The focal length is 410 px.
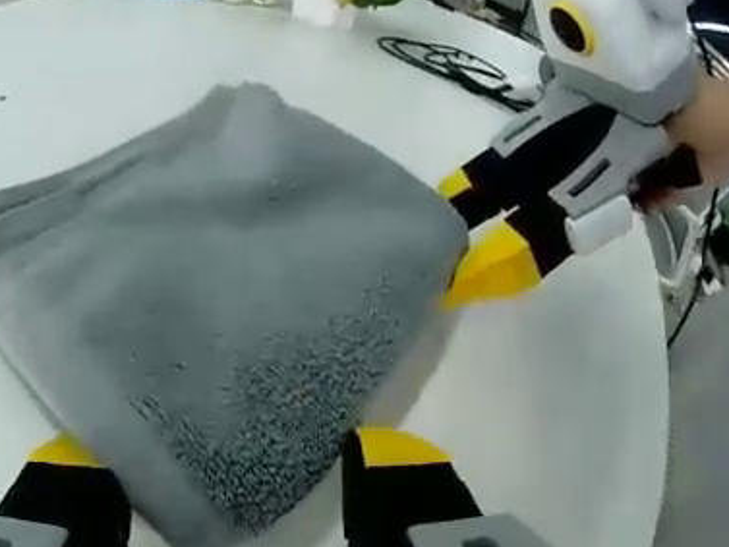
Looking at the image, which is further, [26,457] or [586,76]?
[586,76]

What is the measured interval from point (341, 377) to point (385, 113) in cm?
31.4

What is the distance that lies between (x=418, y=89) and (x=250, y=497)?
470 millimetres

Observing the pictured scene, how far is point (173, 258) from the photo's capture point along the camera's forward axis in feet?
0.446

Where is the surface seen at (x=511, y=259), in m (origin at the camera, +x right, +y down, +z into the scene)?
(0.063, -0.005, 0.165)

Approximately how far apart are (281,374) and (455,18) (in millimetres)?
1417

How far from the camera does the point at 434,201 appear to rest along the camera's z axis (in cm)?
19.4

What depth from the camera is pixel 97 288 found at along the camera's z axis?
0.385 feet

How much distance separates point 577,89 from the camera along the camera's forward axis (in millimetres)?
184

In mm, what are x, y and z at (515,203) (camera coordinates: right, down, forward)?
(86, -36, 215)

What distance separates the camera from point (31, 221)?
132 mm

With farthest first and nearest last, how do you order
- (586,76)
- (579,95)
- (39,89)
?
1. (39,89)
2. (579,95)
3. (586,76)

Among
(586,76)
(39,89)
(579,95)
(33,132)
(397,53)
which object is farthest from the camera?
(397,53)

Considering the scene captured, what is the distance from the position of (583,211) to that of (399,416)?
0.113 meters

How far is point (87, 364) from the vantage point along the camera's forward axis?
99 millimetres

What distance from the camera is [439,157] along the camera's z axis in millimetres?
342

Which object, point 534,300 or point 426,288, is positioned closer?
point 426,288

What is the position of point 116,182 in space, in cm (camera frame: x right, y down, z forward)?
(-11.2, -4.2, 15.9)

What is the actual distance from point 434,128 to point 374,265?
0.904 feet

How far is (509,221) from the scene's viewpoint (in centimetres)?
17.5

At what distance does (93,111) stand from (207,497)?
300mm

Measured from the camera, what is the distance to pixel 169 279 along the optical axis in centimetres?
12.9

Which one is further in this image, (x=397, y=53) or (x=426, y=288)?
(x=397, y=53)
